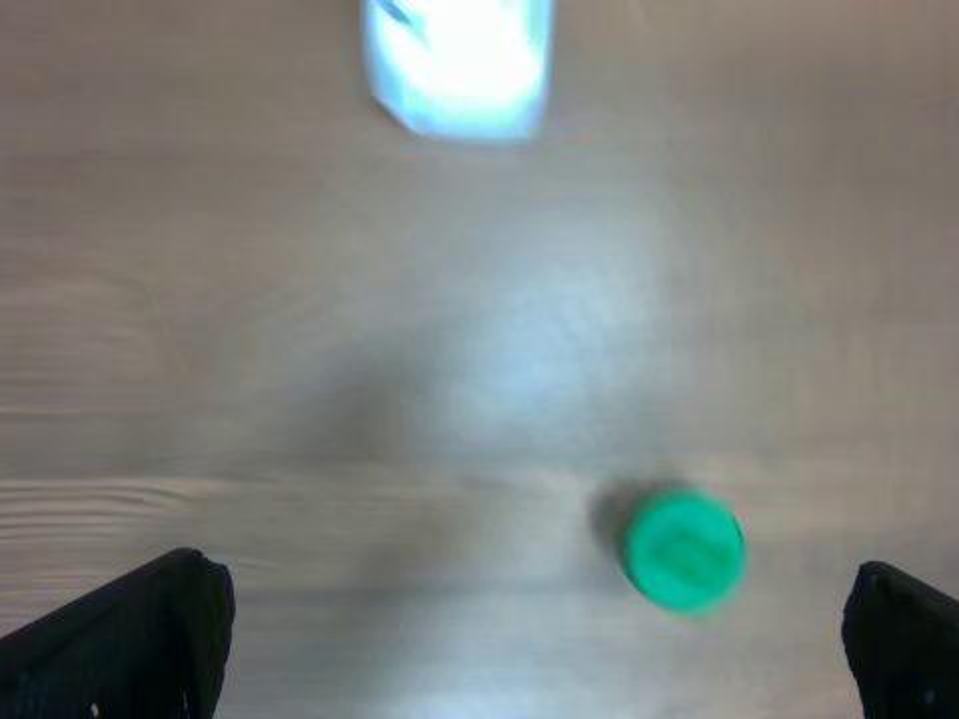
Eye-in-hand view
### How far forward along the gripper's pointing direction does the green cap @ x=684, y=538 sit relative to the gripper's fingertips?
20.7cm

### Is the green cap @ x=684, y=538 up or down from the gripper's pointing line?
down

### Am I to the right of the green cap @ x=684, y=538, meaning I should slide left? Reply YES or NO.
NO

